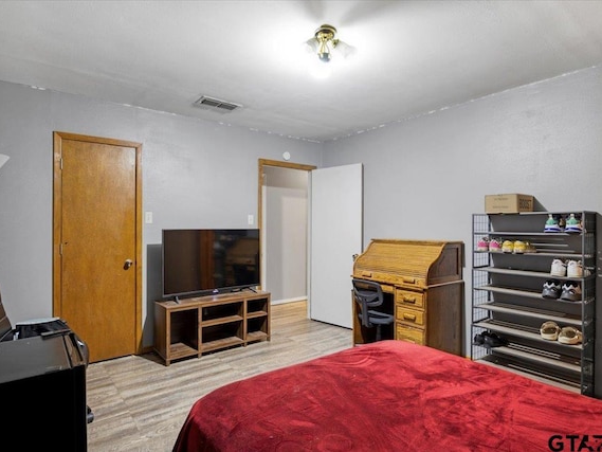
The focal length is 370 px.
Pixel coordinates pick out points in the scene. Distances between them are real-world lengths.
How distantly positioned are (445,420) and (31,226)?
344cm

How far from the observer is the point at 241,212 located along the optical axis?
446 cm

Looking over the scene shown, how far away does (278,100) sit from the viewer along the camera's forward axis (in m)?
3.49

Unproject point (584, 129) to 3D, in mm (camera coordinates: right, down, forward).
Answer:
(2187, -743, 2839)

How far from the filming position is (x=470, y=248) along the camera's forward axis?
355cm

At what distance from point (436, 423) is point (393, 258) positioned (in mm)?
2469

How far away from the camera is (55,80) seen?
119 inches

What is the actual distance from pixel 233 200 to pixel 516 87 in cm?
307

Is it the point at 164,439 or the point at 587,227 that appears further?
the point at 587,227

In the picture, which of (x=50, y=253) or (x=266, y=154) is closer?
(x=50, y=253)

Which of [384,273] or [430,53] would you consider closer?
[430,53]

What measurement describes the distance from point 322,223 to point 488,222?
2.18m

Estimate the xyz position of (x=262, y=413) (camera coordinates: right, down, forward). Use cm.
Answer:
(-15, 72, 141)

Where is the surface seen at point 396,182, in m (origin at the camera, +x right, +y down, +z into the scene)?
(1.10, -0.50, 4.24)

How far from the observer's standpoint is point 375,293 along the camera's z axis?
346cm

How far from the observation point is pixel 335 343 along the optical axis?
4.08 meters

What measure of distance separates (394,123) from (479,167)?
1168 mm

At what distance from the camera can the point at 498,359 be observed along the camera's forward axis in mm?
3244

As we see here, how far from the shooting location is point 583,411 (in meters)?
1.40

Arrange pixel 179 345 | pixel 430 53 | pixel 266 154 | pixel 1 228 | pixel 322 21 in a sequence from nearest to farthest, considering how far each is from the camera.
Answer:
pixel 322 21 → pixel 430 53 → pixel 1 228 → pixel 179 345 → pixel 266 154

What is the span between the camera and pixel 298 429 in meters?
1.30

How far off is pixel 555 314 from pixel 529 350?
409 mm

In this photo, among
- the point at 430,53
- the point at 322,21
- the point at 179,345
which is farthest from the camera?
the point at 179,345
